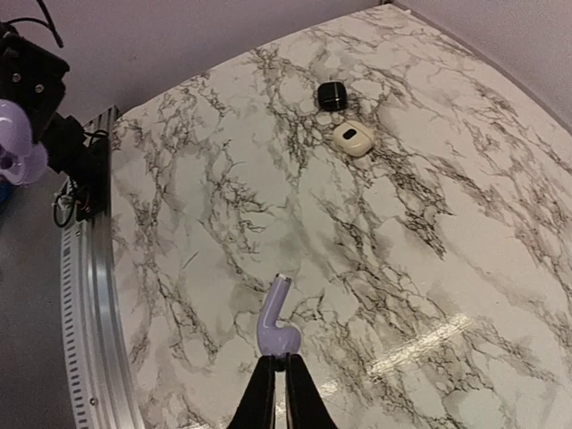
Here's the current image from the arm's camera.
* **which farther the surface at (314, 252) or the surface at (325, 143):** The surface at (325, 143)
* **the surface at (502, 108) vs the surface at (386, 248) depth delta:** 0.05 m
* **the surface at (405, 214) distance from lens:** 0.33 m
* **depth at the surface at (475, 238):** 0.29 m
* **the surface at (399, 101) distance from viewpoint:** 0.42 m
